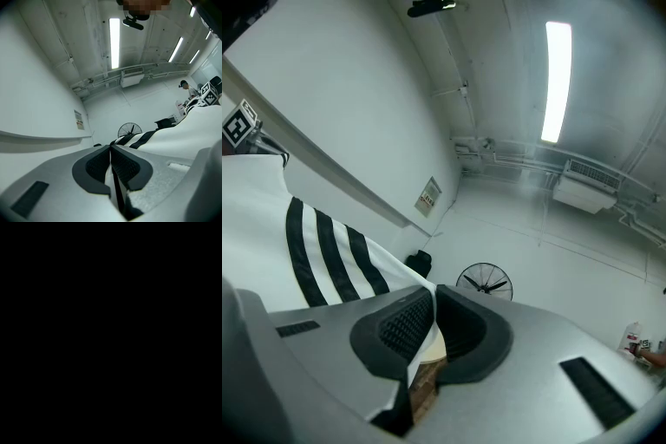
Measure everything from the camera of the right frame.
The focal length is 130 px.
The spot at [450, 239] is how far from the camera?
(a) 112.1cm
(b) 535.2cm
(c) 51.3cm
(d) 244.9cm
d
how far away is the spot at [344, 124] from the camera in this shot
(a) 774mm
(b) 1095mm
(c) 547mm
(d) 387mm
a
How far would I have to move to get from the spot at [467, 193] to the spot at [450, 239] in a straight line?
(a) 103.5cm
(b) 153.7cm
a
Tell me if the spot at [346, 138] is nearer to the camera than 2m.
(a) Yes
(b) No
a
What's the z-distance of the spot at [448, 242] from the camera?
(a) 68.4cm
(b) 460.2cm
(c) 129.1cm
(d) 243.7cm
d
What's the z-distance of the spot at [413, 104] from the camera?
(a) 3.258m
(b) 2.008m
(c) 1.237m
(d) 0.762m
c
